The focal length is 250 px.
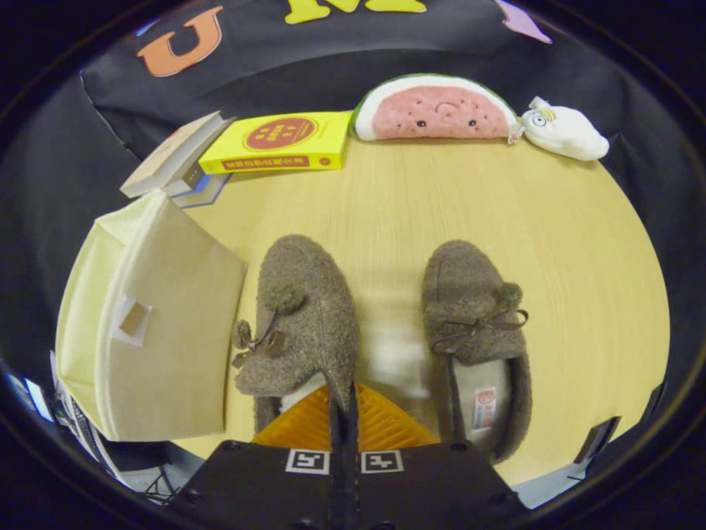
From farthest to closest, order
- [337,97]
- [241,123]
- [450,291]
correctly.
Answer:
[337,97]
[241,123]
[450,291]

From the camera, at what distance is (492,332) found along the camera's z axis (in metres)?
0.145

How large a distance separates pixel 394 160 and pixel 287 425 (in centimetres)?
42.4

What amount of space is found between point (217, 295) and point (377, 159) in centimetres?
34.3

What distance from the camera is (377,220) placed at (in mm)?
314

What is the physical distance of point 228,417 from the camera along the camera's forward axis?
0.213m

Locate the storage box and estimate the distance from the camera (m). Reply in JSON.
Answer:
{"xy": [161, 332], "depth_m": 0.163}

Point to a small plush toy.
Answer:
(563, 132)

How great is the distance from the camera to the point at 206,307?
228 mm

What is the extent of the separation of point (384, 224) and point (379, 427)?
10.43 inches

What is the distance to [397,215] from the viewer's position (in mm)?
315

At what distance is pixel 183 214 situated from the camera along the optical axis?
200 millimetres

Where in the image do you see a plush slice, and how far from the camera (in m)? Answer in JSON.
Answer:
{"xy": [436, 111], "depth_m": 0.318}

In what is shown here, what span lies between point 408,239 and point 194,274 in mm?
242

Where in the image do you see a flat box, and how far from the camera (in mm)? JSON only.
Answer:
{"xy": [277, 142], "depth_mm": 372}

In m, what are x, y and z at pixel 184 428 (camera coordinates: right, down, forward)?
(-0.169, 0.184, 0.147)

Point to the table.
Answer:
(571, 246)

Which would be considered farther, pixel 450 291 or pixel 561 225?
pixel 561 225

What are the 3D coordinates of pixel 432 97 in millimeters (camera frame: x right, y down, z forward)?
(129, -318, 301)

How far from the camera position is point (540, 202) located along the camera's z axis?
0.295 m

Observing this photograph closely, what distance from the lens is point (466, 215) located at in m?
0.301

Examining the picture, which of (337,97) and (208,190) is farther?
(337,97)
